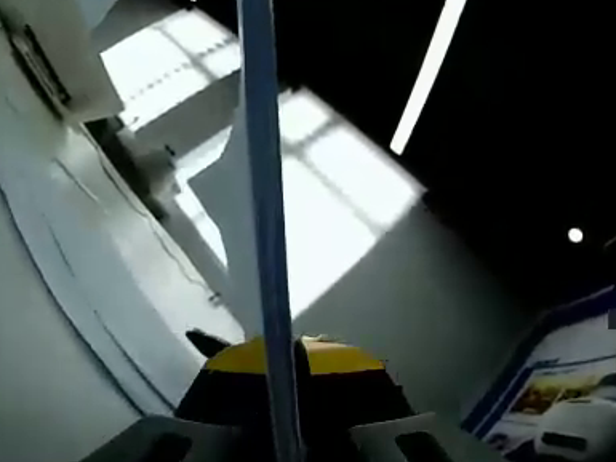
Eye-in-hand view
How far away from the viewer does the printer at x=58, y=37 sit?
Around 45 centimetres.
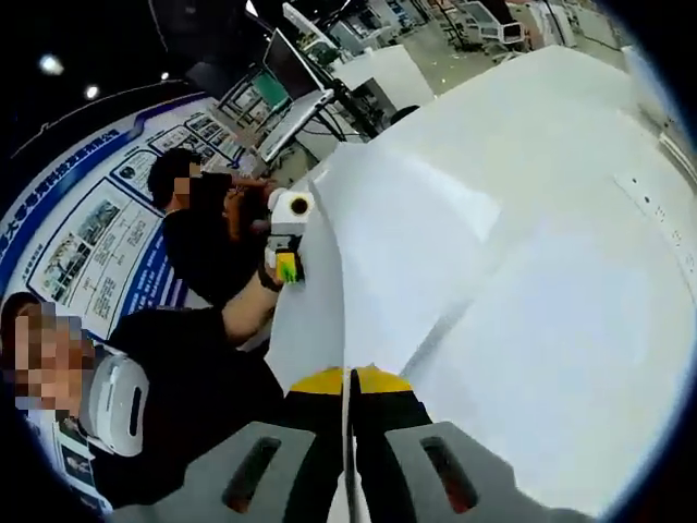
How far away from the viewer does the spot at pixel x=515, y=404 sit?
Around 13 centimetres.
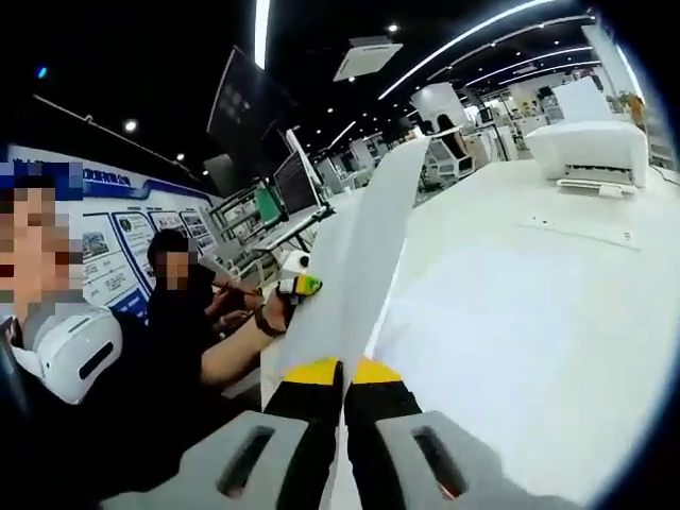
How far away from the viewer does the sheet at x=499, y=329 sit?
Around 20 centimetres.
